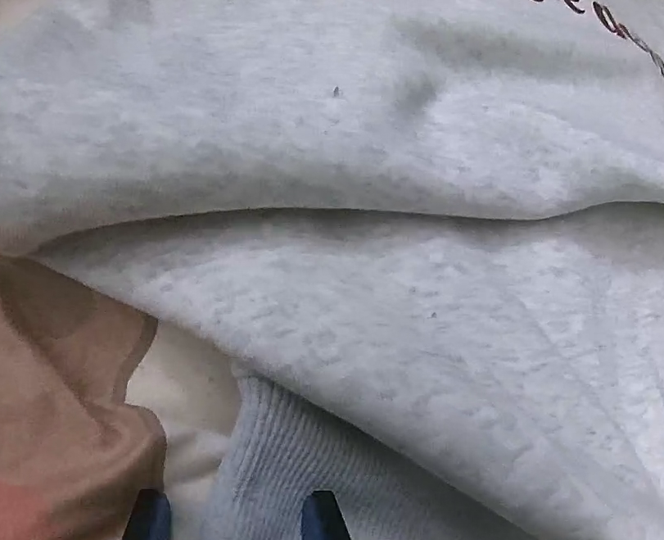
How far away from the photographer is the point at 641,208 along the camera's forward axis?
0.204m

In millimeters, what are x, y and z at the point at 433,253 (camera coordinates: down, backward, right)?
(-5, -134, 28)

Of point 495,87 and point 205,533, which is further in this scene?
point 495,87

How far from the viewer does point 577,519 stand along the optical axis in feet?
0.297

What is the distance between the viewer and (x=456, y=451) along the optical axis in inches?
3.69

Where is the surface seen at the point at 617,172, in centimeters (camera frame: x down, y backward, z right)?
(-4.2, -16.8, 11.0)

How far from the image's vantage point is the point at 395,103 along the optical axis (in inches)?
5.07

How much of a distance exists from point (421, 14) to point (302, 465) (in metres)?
0.167

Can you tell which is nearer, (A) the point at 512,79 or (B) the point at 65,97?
(B) the point at 65,97

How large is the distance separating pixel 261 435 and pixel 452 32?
16.6 cm

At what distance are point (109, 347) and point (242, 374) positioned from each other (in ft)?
0.105

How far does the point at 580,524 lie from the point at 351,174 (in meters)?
0.092

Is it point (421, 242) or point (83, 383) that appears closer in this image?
point (83, 383)

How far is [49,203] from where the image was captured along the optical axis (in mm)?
82

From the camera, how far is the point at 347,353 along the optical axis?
99mm

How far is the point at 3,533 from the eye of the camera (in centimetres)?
7.8

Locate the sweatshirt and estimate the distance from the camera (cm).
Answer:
(381, 156), 11.6 cm

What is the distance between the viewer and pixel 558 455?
0.327 feet
